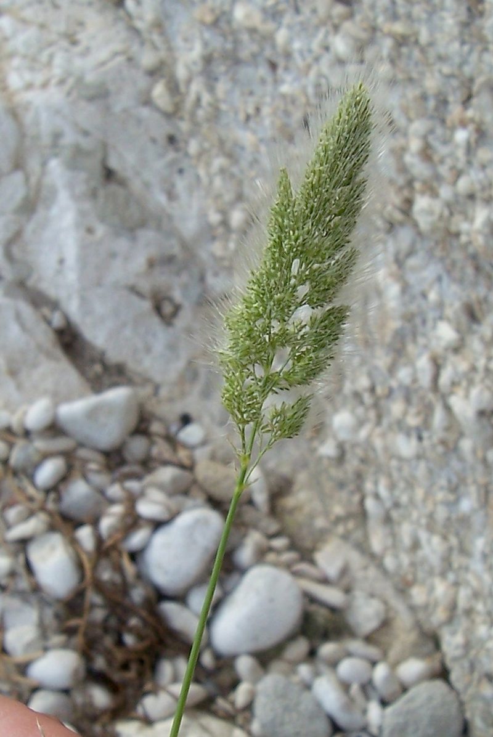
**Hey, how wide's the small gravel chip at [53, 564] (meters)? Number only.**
0.022

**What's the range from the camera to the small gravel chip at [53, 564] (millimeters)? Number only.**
560

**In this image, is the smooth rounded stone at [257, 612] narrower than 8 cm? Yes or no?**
Yes.

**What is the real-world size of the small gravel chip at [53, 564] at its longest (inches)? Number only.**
1.2

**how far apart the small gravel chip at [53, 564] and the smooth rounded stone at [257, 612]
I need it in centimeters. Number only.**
9.8

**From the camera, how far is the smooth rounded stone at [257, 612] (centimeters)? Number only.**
55.9

